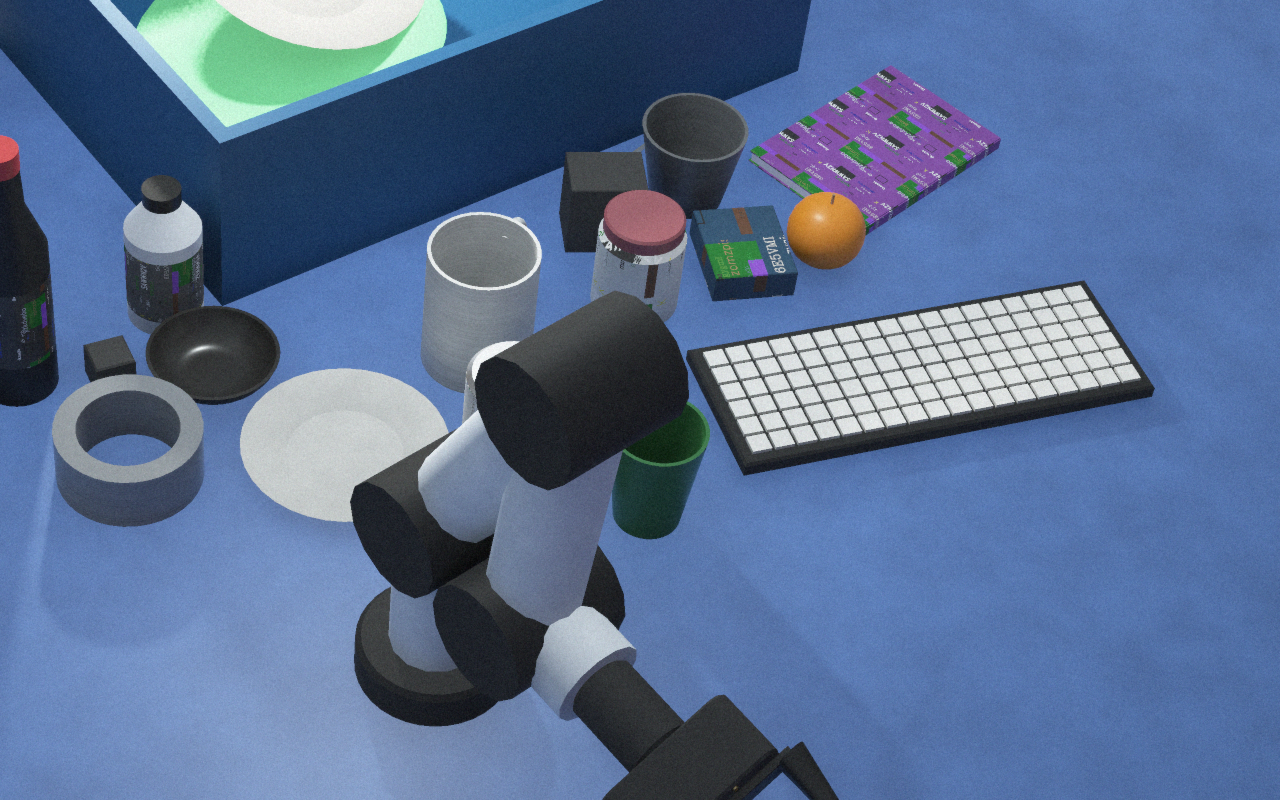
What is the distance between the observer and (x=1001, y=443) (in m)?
2.041

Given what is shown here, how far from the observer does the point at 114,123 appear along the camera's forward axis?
6.874ft

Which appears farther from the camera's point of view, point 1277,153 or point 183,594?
point 1277,153

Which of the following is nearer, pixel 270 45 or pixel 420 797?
pixel 420 797

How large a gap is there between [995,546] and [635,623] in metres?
0.293

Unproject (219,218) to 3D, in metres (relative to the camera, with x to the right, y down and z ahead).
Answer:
(-0.325, -0.140, 1.992)

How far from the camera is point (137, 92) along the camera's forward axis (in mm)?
2029

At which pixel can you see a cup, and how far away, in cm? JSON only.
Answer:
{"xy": [692, 148], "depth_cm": 221.4}

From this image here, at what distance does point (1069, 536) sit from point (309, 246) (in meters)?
0.645

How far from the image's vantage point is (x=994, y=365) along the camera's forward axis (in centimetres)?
208.2

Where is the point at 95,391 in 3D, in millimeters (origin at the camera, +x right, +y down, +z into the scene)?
(-404, -6, 1912)

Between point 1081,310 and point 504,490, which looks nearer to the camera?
point 504,490

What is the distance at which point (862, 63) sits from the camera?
7.747ft

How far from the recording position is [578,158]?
212.1cm

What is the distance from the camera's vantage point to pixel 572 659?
1634mm

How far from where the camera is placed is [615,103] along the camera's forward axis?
2.206 m

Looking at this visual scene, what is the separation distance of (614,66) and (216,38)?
35.1cm

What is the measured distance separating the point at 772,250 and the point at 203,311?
46.8 centimetres

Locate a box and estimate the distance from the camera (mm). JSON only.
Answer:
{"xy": [743, 253], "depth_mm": 2124}
